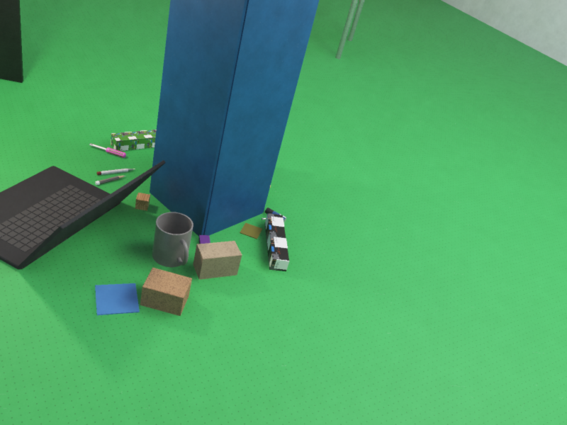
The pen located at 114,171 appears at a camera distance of 5.1 ft.
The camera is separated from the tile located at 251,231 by 4.9 ft.
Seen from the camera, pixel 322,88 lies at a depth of 8.1 ft.
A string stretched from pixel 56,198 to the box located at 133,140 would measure 1.2 ft.
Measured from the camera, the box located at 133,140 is 5.5 ft away.
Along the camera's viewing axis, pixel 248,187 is 4.7 ft out.
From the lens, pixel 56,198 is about 4.6 ft away.
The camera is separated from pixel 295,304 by 4.3 ft.
